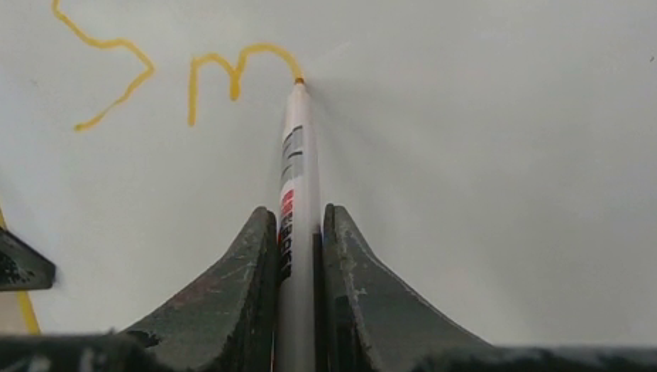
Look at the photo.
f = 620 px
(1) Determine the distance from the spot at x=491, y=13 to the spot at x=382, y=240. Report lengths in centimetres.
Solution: I get 9.9 cm.
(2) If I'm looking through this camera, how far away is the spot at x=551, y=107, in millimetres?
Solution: About 203 mm.
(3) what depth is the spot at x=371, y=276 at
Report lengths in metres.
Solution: Maybe 0.100 m.
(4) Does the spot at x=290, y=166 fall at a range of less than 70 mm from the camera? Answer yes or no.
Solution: No
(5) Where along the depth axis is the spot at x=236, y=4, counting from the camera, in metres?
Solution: I'd estimate 0.200 m.
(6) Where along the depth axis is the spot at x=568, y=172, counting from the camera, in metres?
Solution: Somewhere near 0.216 m.
